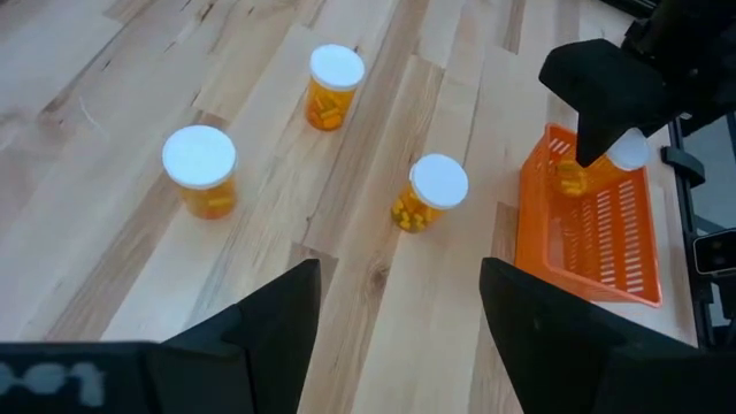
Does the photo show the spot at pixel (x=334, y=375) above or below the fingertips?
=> below
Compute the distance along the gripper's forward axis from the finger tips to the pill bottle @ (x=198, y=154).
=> 14.1 centimeters
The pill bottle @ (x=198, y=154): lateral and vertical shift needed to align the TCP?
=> 12.2 centimeters left and 0.7 centimeters up
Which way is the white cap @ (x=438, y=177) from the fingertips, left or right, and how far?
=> 4.1 centimeters right
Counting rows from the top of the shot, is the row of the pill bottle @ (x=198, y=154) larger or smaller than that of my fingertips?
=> smaller
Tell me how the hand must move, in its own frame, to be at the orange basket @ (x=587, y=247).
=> 20.9 centimeters right, 10.9 centimeters down and 24.6 centimeters forward
